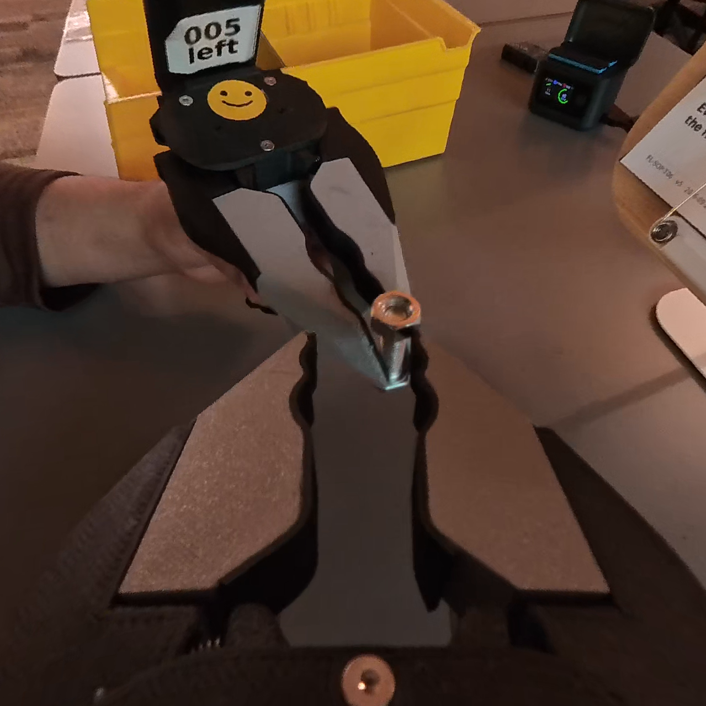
Q: Would you say the bolt near (395, 361) lies more than 280 mm from where the camera is? True or false?
A: False
Q: what's the real distance point (705, 77) to the screen near (576, 88)
A: Looks like 242 mm.
Q: What's the distance to the nut near (395, 311) from the camera position?
A: 157 mm or so.
Q: Depth to point (705, 77), please.
A: Depth: 228 mm.
Q: How much deeper does the screen near (576, 88) sit in the image than point (494, 592)?
A: Around 377 mm deeper.
Q: Tell me how far it is between the nut near (395, 311) and the bolt near (395, 361).
A: Straight line: 20 mm.
